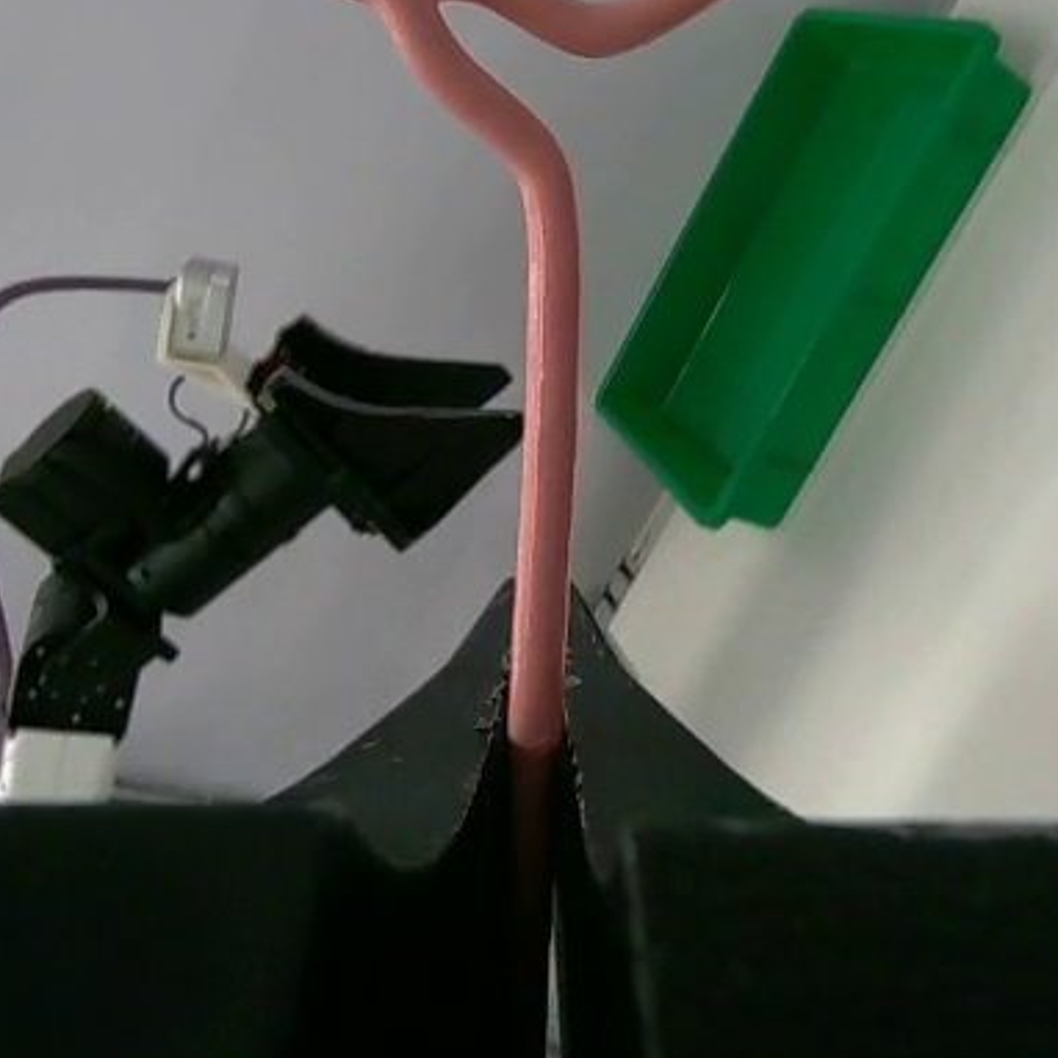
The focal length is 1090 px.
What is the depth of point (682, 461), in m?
0.852
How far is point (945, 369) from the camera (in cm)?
68.2
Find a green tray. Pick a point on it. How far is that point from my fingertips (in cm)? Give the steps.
Where the fingertips would meet: pixel (534, 586), depth ≈ 14.9 cm
Green tray: pixel (879, 117), depth ≈ 83.2 cm
Ahead = object depth − fingertip depth = 83.2 − 14.9 = 68.3 cm
Right of the fingertips ≈ 24.8 cm
Down from the fingertips ≈ -26.7 cm
Distance = √(ahead² + right² + down²) = √(68.3² + 24.8² + (-26.7)²) = 77.4 cm
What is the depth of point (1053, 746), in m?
0.531
